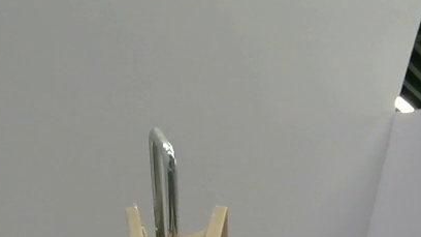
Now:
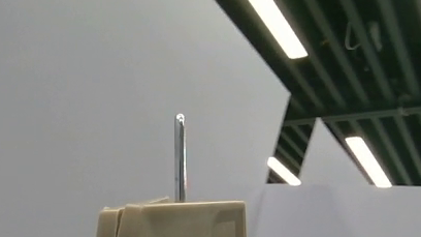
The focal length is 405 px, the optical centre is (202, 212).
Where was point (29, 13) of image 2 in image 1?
out of view
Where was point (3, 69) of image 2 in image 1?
out of view
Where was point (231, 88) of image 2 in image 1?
out of view
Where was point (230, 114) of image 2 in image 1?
[352, 22]
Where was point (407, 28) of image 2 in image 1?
out of view
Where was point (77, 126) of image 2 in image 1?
[157, 50]
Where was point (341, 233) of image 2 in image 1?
out of view
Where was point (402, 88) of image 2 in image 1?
out of view
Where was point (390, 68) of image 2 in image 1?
out of view
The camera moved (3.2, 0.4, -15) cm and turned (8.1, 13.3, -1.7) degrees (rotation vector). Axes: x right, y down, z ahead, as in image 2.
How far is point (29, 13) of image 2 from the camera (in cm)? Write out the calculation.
In image 1: out of view, so can't triangulate
Depth by eye ≈ 56.9 cm
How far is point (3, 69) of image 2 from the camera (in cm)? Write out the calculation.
In image 1: out of view, so can't triangulate
Depth by eye ≈ 55.4 cm
